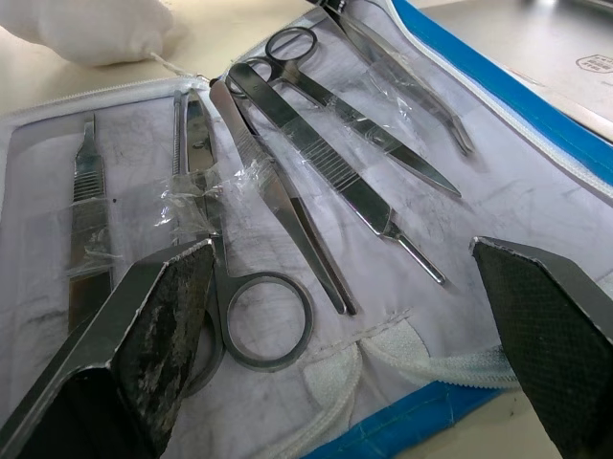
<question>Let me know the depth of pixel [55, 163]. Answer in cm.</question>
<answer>13.4 centimetres</answer>
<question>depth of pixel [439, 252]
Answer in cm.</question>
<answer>10.3 centimetres</answer>
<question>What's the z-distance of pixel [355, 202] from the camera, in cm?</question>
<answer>11.4 centimetres</answer>
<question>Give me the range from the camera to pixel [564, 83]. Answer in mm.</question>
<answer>168 millimetres</answer>
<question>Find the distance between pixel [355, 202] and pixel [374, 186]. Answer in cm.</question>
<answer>0.9 centimetres</answer>
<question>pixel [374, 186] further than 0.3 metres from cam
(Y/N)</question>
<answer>N</answer>
